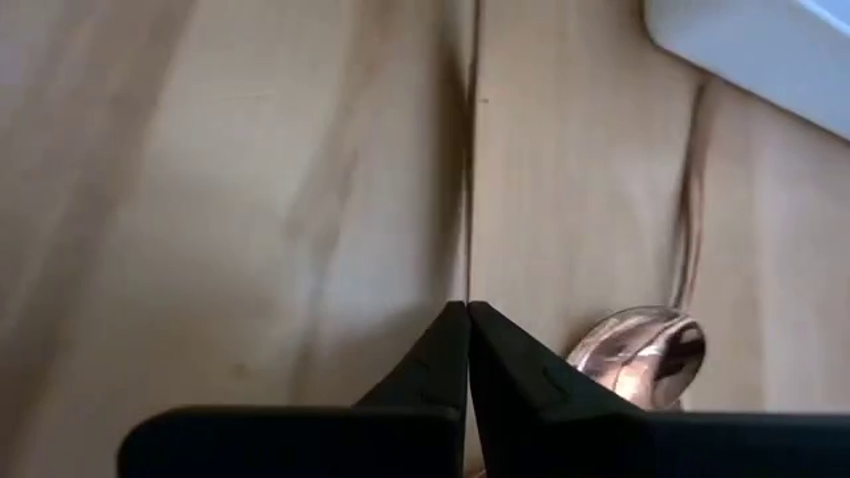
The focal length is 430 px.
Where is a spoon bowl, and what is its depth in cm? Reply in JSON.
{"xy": [638, 357], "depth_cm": 12.7}
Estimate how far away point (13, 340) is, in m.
0.077
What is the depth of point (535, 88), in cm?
14.6
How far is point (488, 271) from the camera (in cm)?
12.5
